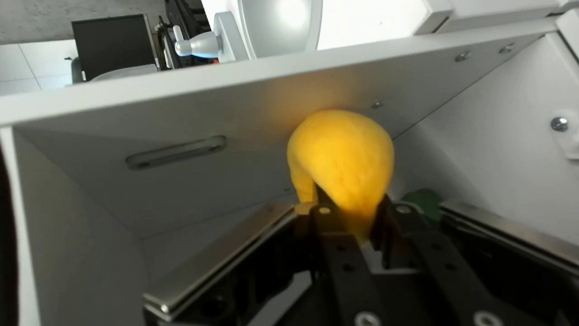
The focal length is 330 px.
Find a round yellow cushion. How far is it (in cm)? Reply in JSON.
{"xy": [343, 150], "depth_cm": 14.2}
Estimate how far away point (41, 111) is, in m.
0.100
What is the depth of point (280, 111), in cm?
15.1
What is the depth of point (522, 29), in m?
0.163
